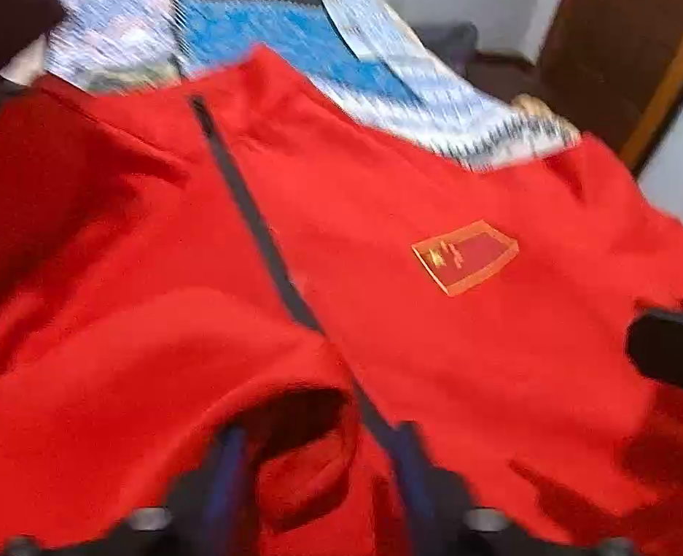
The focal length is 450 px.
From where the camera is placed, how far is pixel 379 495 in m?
0.148

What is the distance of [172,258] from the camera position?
0.214 meters

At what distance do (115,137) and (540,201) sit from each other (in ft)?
0.928

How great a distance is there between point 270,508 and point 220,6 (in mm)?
574

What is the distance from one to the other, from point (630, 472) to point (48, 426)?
241 millimetres

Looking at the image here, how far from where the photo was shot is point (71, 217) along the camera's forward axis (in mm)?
190

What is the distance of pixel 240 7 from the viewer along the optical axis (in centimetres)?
50.2

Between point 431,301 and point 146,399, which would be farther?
point 431,301

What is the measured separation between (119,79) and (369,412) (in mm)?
382

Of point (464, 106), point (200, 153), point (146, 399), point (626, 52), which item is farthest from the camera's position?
point (626, 52)

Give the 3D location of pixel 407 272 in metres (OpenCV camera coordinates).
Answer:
(0.035, -0.003, 0.239)

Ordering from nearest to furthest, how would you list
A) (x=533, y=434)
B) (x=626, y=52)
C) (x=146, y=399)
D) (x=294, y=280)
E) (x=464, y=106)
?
(x=146, y=399) < (x=533, y=434) < (x=294, y=280) < (x=464, y=106) < (x=626, y=52)

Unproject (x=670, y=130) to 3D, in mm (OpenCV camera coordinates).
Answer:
(879, -419, 917)

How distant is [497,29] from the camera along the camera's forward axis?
1.734 metres

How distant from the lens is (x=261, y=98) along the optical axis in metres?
0.304

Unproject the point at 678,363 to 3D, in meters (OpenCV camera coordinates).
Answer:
(0.095, 0.021, 0.098)

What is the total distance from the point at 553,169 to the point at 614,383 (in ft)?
0.661

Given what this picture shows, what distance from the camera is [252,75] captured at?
1.035ft

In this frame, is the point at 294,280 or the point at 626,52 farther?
the point at 626,52

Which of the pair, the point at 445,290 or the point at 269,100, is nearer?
the point at 445,290

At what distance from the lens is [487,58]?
1.826m

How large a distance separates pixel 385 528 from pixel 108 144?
22.0 cm

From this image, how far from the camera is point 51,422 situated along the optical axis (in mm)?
123
